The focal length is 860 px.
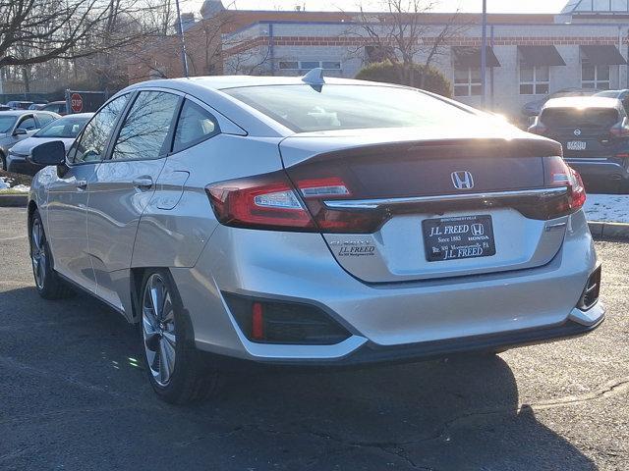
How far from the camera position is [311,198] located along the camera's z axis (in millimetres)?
3475

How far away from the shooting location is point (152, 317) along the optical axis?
4414mm

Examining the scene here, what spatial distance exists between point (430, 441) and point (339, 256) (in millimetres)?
989

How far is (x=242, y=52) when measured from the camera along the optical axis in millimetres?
39250

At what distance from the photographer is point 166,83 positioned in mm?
4863

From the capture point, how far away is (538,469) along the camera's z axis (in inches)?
139

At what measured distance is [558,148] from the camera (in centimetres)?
404

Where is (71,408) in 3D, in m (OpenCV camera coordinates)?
(-1.22, 0.87, 4.29)

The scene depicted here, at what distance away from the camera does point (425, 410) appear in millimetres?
4184

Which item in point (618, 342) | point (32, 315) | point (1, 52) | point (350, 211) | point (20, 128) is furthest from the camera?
point (20, 128)

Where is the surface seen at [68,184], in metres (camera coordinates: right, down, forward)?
(-1.63, -0.33, 5.67)

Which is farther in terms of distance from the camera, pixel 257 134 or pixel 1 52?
pixel 1 52

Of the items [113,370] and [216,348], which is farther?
[113,370]

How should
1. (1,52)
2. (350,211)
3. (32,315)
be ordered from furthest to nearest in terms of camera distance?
(1,52) > (32,315) > (350,211)

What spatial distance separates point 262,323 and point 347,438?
0.75 m

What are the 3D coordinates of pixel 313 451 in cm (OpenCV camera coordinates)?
(-1, 94, 370)

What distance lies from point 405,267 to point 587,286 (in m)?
1.01

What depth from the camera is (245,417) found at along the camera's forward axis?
412cm

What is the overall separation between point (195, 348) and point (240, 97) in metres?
1.32

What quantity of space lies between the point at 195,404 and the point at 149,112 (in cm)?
175

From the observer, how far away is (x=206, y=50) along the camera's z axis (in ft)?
99.9

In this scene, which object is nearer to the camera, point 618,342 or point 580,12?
point 618,342

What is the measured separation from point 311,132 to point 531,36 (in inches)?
1686
